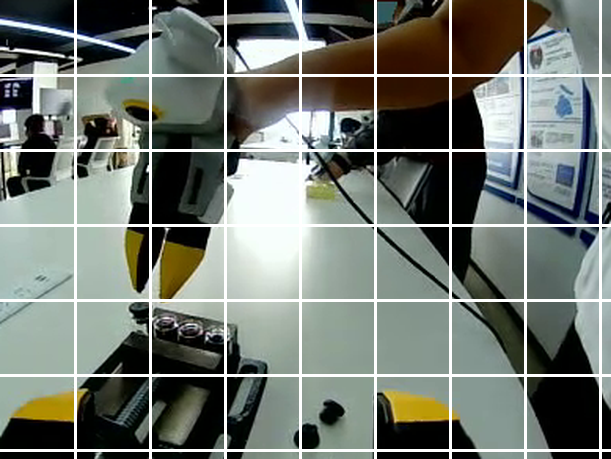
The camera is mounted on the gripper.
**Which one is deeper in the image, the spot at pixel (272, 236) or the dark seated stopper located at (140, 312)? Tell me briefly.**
The spot at pixel (272, 236) is the farther one.

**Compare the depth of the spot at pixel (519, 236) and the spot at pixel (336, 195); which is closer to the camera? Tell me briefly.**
The spot at pixel (336, 195) sits closer.

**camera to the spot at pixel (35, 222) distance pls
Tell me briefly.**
55.8 centimeters from the camera.

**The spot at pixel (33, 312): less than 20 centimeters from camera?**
no

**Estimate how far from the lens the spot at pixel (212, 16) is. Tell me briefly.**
Estimated at 402.7 centimeters.

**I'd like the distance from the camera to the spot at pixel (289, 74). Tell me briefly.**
About 24.9 centimeters from the camera.

